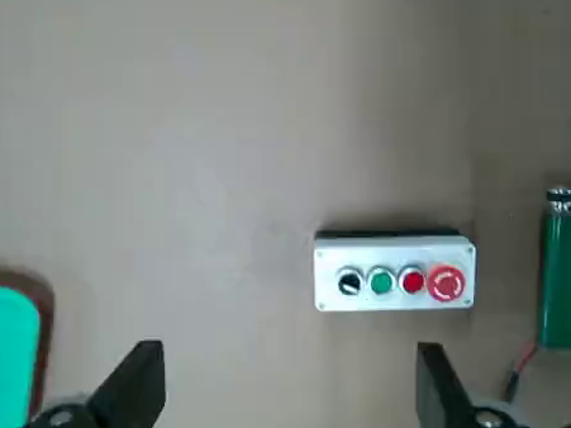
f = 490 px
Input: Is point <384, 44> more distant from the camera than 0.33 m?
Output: yes
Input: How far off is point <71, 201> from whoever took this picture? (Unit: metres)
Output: 0.589
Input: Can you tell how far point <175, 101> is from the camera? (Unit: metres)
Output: 0.554
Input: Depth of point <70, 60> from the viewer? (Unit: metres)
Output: 0.550
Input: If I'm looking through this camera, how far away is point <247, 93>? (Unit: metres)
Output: 0.546
